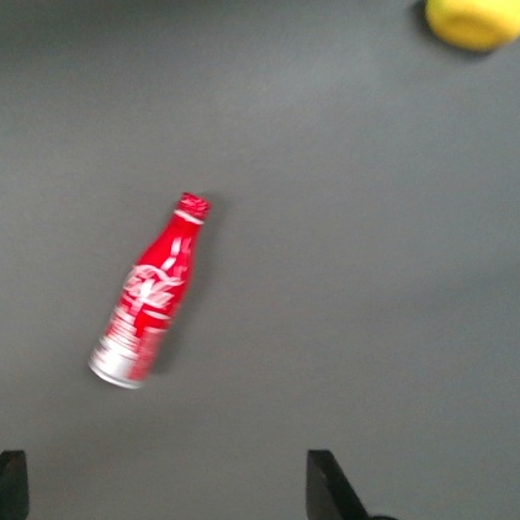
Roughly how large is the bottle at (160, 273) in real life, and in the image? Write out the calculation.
Actual size ≈ 18.7 cm
Edges: (111, 382), (196, 196)
Size in pixels = √((196 - 111)² + (382 - 196)²) = 205 px
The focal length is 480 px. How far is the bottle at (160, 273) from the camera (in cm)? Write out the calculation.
Depth = focal length · actual size / size in pixels = 480 · 18.7 / 205 = 43.8 cm
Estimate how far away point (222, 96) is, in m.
0.43
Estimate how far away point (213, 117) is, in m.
0.44
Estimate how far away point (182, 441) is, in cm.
49.9
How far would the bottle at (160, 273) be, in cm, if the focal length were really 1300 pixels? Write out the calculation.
Depth = focal length · actual size / size in pixels = 1300 · 18.7 / 205 = 118.6 cm
